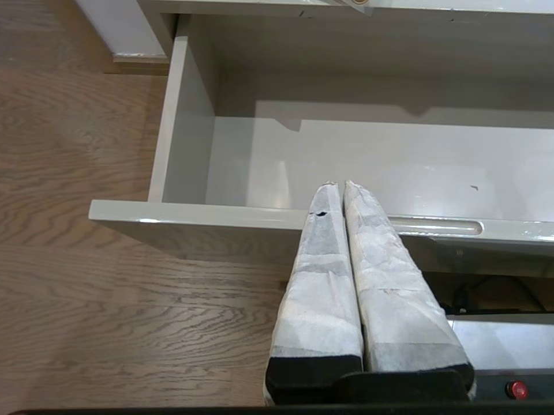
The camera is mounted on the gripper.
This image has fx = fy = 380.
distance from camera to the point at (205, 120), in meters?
0.55
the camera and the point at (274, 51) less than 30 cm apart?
no
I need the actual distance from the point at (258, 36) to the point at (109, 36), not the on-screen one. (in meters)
0.69
